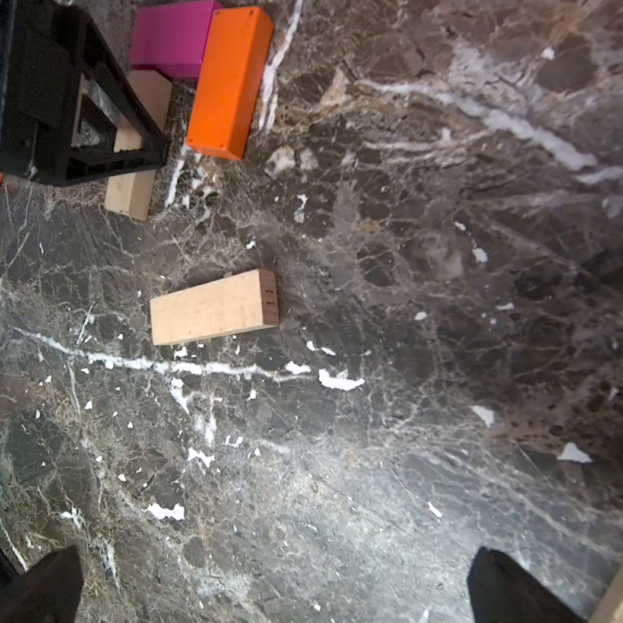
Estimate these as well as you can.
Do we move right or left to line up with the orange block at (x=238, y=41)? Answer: left
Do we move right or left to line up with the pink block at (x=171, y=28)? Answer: left
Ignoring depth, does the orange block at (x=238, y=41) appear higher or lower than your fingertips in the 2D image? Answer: higher
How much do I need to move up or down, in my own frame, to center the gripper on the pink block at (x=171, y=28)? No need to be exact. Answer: up: 0.13 m
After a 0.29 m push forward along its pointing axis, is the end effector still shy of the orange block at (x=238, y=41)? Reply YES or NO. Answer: NO
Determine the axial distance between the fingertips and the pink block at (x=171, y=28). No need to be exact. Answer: 0.20 m
